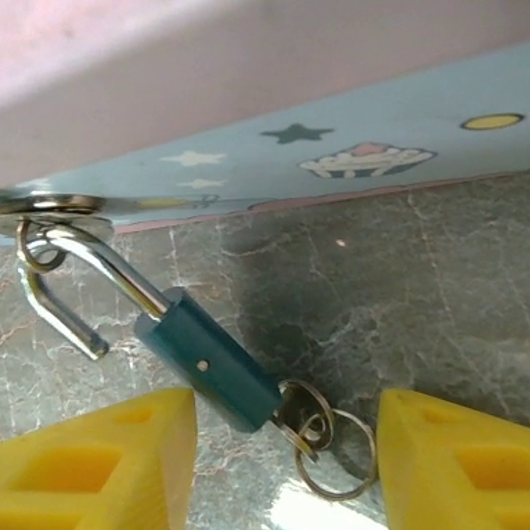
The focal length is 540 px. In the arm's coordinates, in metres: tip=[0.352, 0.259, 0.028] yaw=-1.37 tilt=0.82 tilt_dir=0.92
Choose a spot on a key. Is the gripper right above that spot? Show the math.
Key: pixel (291, 408)
Spot straight below the gripper: (321, 402)
Offset right in the image ≈ -0.006 m
Offset up in the image ≈ -0.002 m
Image right, in the arm's axes = (cos(yaw), sin(yaw)) = (cos(-1.37), sin(-1.37)) = (0.199, -0.980)
Image up, in the arm's axes = (-sin(yaw), cos(yaw)) = (0.980, 0.199)
Move = offset right * image right + offset up * image up = -0.006 * (0.199, -0.980) + (-0.002) * (0.980, 0.199) = (-0.003, 0.005) m
New position = tip + move = (0.352, 0.259) + (-0.003, 0.005) = (0.349, 0.264) m
Length of the move = sqrt((-0.003)^2 + 0.005^2) = 0.006 m
Lined up (within 0.02 m)? 0.006 < 0.02, so yes
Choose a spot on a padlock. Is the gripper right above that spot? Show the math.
Padlock: pixel (205, 360)
Spot straight below the gripper: (321, 402)
Offset right in the image ≈ -0.013 m
Offset up in the image ≈ 0.009 m
Image right, in the arm's axes = (cos(yaw), sin(yaw)) = (cos(-1.37), sin(-1.37)) = (0.199, -0.980)
Image up, in the arm's axes = (-sin(yaw), cos(yaw)) = (0.980, 0.199)
Move = offset right * image right + offset up * image up = -0.013 * (0.199, -0.980) + 0.009 * (0.980, 0.199) = (0.006, 0.015) m
New position = tip + move = (0.352, 0.259) + (0.006, 0.015) = (0.358, 0.274) m
Length of the move = sqrt(0.006^2 + 0.015^2) = 0.016 m
Lined up (within 0.02 m)? 0.016 < 0.02, so yes
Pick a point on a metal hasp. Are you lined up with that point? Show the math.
Metal hasp: pixel (46, 212)
Spot straight below the gripper: (321, 402)
Offset right in the image ≈ -0.020 m
Offset up in the image ≈ 0.034 m
Image right, in the arm's axes = (cos(yaw), sin(yaw)) = (cos(-1.37), sin(-1.37)) = (0.199, -0.980)
Image up, in the arm's axes = (-sin(yaw), cos(yaw)) = (0.980, 0.199)
Move = offset right * image right + offset up * image up = -0.020 * (0.199, -0.980) + 0.034 * (0.980, 0.199) = (0.029, 0.026) m
New position = tip + move = (0.352, 0.259) + (0.029, 0.026) = (0.381, 0.285) m
Length of the move = sqrt(0.029^2 + 0.026^2) = 0.039 m
Lined up (within 0.02 m)? 0.039 >= 0.02, so no
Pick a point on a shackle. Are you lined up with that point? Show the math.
Shackle: pixel (80, 284)
Spot straight below the gripper: (321, 402)
Offset right in the image ≈ -0.075 m
Offset up in the image ≈ 0.022 m
Image right, in the arm's axes = (cos(yaw), sin(yaw)) = (cos(-1.37), sin(-1.37)) = (0.199, -0.980)
Image up, in the arm's axes = (-sin(yaw), cos(yaw)) = (0.980, 0.199)
Move = offset right * image right + offset up * image up = -0.075 * (0.199, -0.980) + 0.022 * (0.980, 0.199) = (0.007, 0.078) m
New position = tip + move = (0.352, 0.259) + (0.007, 0.078) = (0.359, 0.337) m
Length of the move = sqrt(0.007^2 + 0.078^2) = 0.078 m
Lined up (within 0.02 m)? 0.078 >= 0.02, so no
